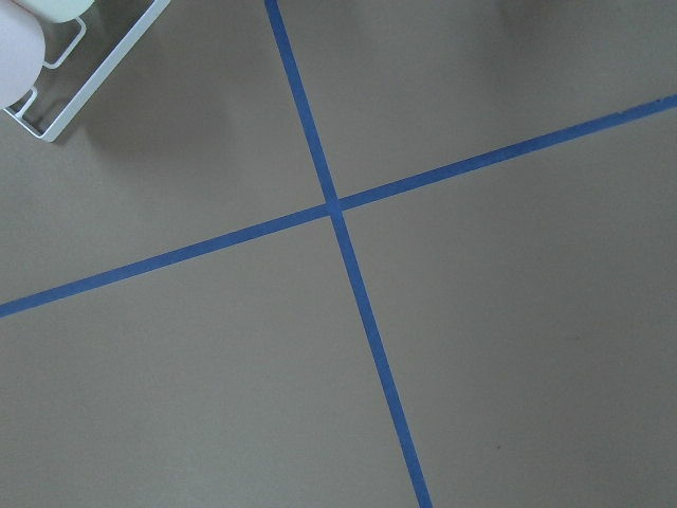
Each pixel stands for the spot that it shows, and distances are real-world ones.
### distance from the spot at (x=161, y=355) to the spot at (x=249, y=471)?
~11.6 centimetres

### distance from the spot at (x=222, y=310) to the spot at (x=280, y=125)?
~15.4 centimetres

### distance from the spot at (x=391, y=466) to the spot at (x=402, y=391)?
~6.0 centimetres

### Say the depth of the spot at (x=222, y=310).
~39.0 centimetres

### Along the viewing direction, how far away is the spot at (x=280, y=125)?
~38.7 centimetres

